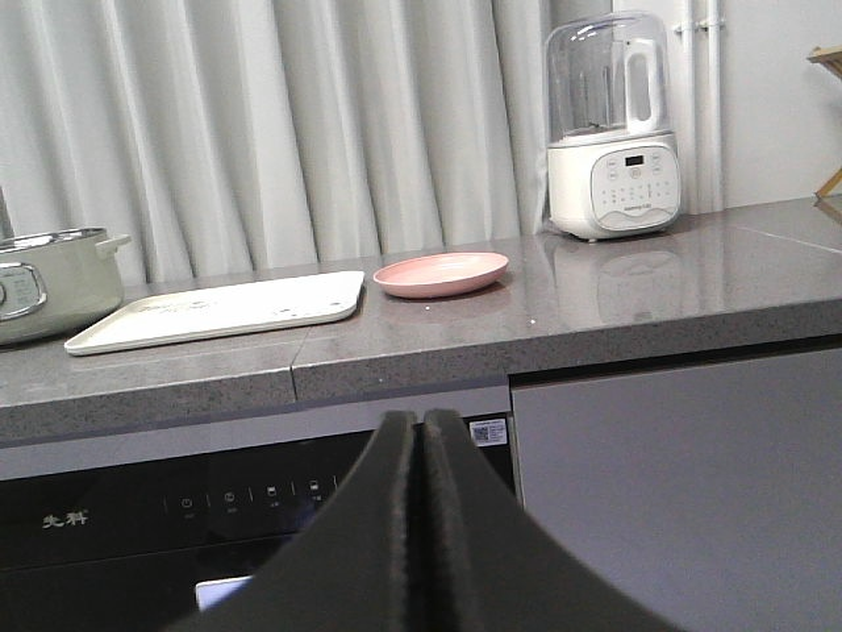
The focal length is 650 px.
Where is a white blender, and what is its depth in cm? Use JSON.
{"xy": [615, 181], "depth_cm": 107.5}
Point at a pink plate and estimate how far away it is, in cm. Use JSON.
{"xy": [478, 275], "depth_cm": 87.2}
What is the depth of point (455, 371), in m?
0.69
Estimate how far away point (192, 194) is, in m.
1.30
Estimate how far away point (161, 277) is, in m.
1.32
